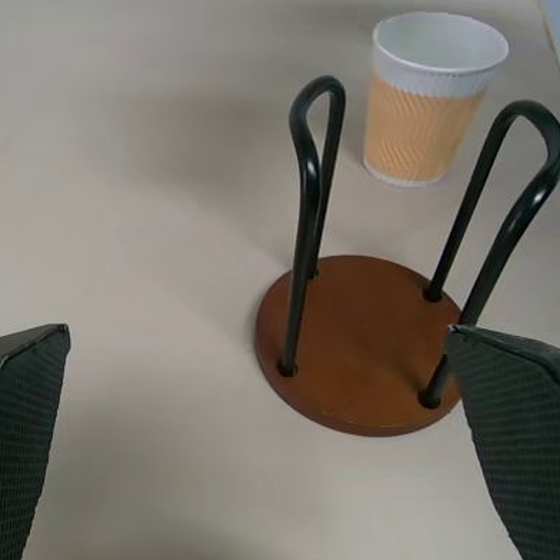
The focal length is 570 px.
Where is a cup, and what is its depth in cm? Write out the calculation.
Position in the image: (407, 103)
Edges: (428, 182), (443, 13)
Span in pixels = √((443 - 428)² + (182 - 13)²) = 170 px
Actual span ≈ 10.0 cm
Distance from the camera = focal length · actual span / span in pixels = 570 · 10.0 / 170 = 33.5 cm
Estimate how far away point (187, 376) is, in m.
0.274
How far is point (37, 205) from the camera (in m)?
0.360
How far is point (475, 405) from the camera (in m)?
0.095
